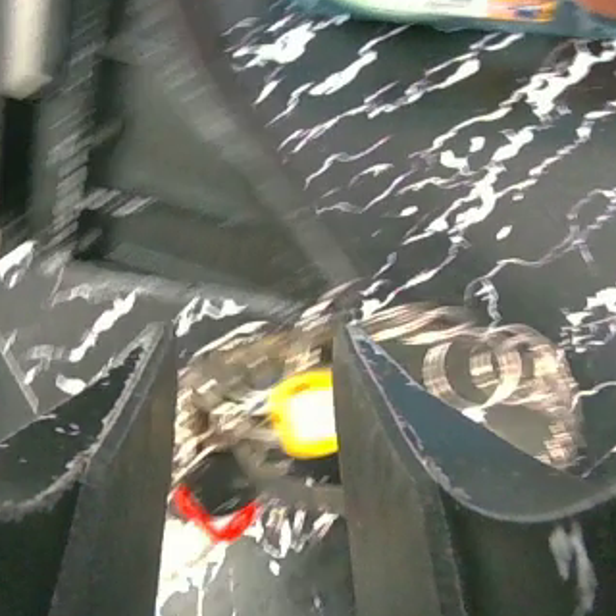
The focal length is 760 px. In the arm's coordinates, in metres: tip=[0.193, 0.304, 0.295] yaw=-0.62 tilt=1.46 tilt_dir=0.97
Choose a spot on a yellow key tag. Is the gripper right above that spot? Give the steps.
Yellow key tag: at (301, 401)
Where the gripper would land: (375, 584)
Gap right in the picture ≈ -0.003 m
Gap up in the picture ≈ 0.018 m
Picture right, in the arm's axes = (cos(yaw), sin(yaw)) = (cos(-0.62), sin(-0.62)) = (0.814, -0.581)
Picture up, in the arm's axes = (-sin(yaw), cos(yaw)) = (0.581, 0.814)
Move = gap right × picture right + gap up × picture up = -0.003 × (0.814, -0.581) + 0.018 × (0.581, 0.814) = (0.008, 0.016) m
New position = tip + move = (0.193, 0.304) + (0.008, 0.016) = (0.201, 0.320) m
Length of the move = √(0.008² + 0.016²) = 0.018 m
Lined up (within 0.02 m)? 0.018 < 0.02, so yes
